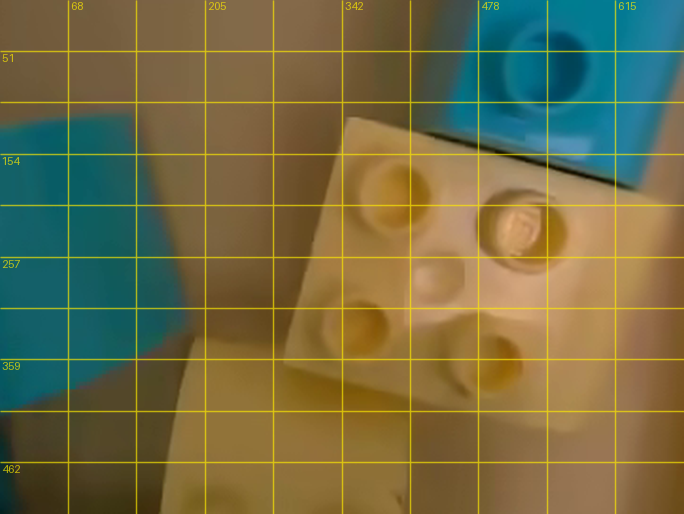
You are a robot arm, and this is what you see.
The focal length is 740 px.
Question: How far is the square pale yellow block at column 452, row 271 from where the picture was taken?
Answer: approx. 9.2 cm

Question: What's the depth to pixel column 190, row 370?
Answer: approx. 10.3 cm

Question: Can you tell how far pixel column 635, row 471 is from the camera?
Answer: approx. 11.8 cm

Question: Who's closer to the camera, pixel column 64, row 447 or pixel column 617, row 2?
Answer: pixel column 617, row 2

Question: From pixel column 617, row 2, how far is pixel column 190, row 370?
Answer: approx. 6.9 cm

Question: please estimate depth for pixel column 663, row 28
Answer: approx. 8.3 cm

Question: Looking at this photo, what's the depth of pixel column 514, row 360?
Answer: approx. 9.4 cm

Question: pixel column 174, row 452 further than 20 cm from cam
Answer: no

